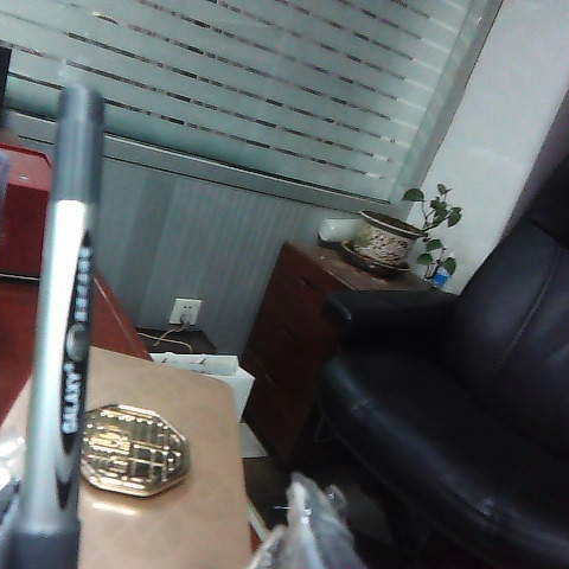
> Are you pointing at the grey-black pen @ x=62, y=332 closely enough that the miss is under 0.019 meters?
no
